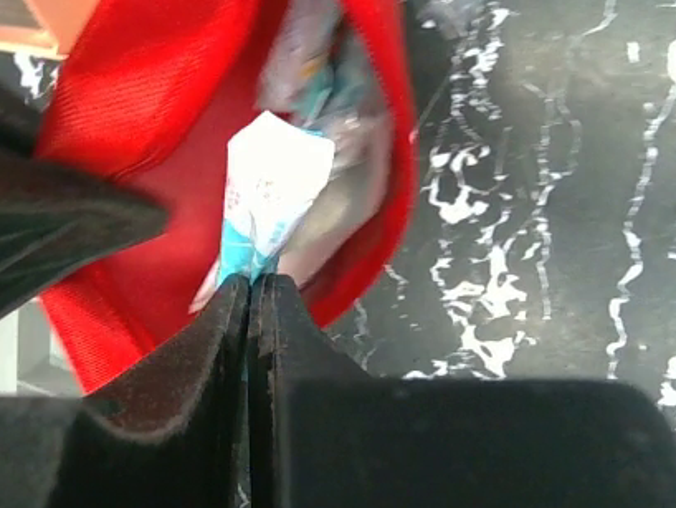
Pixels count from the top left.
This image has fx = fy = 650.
Point x=230, y=325 and point x=52, y=432 differ in depth, and the closer of them is point x=52, y=432.
Point x=207, y=9 and point x=614, y=2 differ in depth, and the closer of them is point x=207, y=9.
Point x=60, y=194 and point x=19, y=378 differ in depth, and the closer of them is point x=60, y=194.
The depth at point x=32, y=225 is 15.1 centimetres.
